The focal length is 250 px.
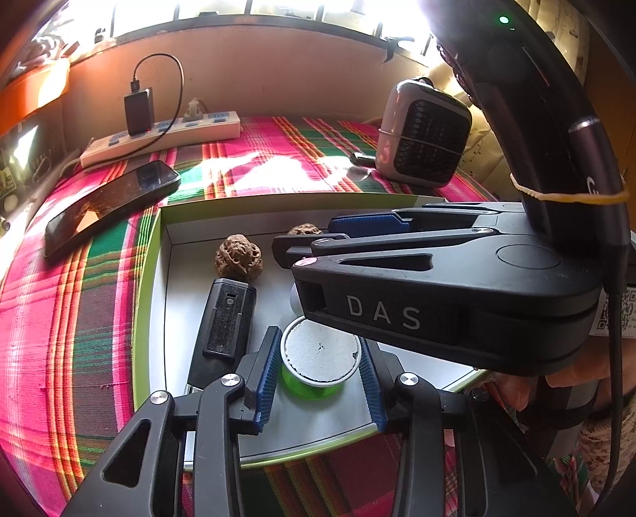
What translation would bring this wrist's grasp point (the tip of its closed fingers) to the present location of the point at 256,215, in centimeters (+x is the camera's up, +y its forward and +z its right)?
(7.2, 3.2, -4.2)

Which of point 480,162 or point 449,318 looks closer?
point 449,318

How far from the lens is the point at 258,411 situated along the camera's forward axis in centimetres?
6.8

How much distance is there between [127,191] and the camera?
0.173 m

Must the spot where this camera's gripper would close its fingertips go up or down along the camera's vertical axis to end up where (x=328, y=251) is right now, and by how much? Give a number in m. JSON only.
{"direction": "up", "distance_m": 0.041}

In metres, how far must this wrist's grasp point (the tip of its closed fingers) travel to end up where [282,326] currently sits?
0.020

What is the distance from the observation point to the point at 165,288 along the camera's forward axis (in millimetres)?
131

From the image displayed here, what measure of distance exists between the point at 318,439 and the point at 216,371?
0.190 feet

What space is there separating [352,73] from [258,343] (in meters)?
0.534

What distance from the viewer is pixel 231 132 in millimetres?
290

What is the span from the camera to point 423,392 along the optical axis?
6.8cm

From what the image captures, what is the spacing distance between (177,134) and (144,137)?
0.050 m

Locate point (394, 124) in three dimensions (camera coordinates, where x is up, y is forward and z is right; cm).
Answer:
(16.3, 22.8, 8.5)

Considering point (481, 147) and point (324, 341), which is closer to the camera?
point (324, 341)

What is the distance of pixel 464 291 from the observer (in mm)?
38

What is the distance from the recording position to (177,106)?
0.331 metres

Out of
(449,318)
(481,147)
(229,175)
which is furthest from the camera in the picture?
(481,147)

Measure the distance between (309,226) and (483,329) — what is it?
130mm

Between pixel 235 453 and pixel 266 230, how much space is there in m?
0.148

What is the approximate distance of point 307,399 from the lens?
10.9 cm

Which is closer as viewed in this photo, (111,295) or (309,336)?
(309,336)

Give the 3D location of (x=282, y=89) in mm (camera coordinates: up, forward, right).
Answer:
(358, 385, -70)

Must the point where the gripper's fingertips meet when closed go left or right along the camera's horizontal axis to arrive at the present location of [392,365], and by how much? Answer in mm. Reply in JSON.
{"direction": "right", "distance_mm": 29}

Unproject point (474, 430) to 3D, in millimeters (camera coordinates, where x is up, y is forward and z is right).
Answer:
(-46, 49, 45)

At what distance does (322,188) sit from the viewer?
0.239 metres

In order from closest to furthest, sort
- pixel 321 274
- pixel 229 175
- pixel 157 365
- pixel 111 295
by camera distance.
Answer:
pixel 321 274 < pixel 157 365 < pixel 111 295 < pixel 229 175

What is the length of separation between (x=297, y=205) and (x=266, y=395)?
0.417 feet
